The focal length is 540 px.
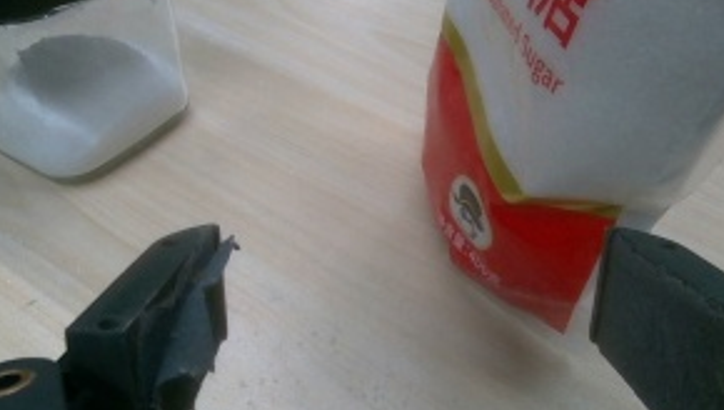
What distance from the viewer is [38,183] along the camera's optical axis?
21.0 centimetres

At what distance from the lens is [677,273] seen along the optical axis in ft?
0.26

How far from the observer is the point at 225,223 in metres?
0.20

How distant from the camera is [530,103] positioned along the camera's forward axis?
0.418ft

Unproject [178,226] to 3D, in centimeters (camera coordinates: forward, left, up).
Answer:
(19.9, 6.8, -0.8)

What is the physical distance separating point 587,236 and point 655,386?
0.06 metres

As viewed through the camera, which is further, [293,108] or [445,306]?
[293,108]

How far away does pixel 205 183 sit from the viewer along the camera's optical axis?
215 millimetres

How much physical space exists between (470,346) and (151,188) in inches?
5.27

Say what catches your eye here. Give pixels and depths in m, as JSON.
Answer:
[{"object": "jar", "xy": [66, 58], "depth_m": 0.184}, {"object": "bag", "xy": [580, 81], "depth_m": 0.112}]

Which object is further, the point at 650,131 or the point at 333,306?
the point at 333,306

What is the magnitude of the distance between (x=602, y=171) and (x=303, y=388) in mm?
102

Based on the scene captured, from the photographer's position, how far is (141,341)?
67 millimetres

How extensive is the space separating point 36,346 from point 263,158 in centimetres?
10.7

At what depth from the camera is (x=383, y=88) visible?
0.27 metres

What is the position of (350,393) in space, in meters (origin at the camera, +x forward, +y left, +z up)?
(0.159, 0.003, -0.056)

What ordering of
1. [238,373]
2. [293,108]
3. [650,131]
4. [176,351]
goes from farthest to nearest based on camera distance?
[293,108]
[238,373]
[650,131]
[176,351]

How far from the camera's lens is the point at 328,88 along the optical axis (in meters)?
0.26
